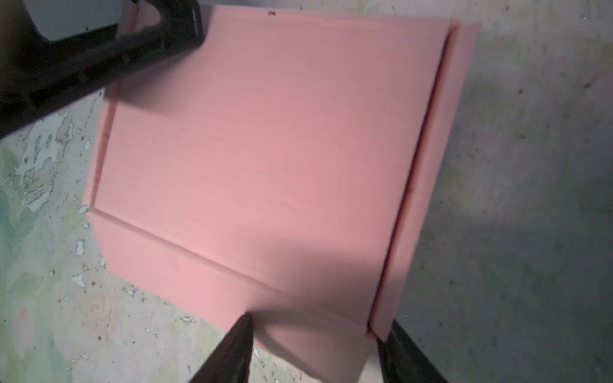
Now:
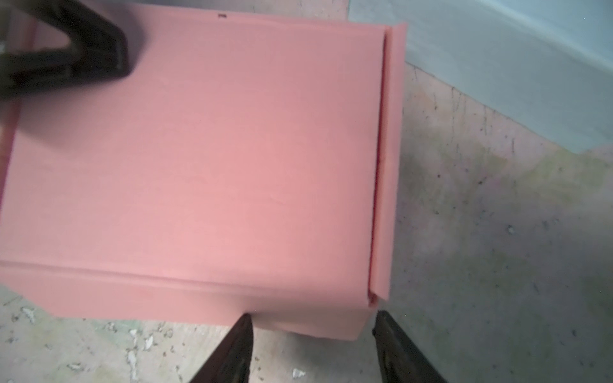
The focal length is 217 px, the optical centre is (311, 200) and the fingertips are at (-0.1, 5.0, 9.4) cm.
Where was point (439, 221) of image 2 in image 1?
[526, 147]
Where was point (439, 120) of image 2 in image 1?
[514, 22]
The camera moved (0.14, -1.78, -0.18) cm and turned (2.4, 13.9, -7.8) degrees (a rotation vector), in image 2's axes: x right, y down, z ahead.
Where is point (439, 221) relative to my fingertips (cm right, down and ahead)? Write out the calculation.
Match in image 1: (526, 147)
Lens distortion: small, but non-square pixels can throw off triangulation
Depth ~ 12.1 cm
Right of the camera = (x - centre x) * depth / focal length = (439 - 311) * 12.1 / 217 = 7.1 cm
Down from the camera = (y - centre y) * depth / focal length = (221 - 200) * 12.1 / 217 = 1.2 cm
Offset = (right, down, depth) - fingertips = (7.1, 1.2, 12.1) - (-0.1, 5.0, 9.4) = (7.2, -3.8, 2.7) cm
Between the fingers? no
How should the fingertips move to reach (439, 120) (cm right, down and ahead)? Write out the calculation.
Match in image 1: (514, 22)
Lens distortion: small
Corrected for the turn = (514, 22) rotated by (-2.4, -13.9, 7.8) degrees = (445, 85)
Disparity in y = 85 - 120 = -35 px
Pixels from centre = 85 - 200 = -115 px
Depth = (focal length * move down - pixels from centre * move ahead) / disparity = (217 * (-1.78) - (-115) * (-0.18)) / (-35) = (-386.26 - 20.7) / (-35) = -406.96 / (-35) = 11.6 cm
Right of the camera ~ 6.8 cm
Down from the camera ~ -4.0 cm
Offset = (right, down, depth) - fingertips = (6.8, -4.0, 11.6) - (-0.1, 5.0, 9.4) = (6.9, -9.0, 2.2) cm
Between the fingers? no
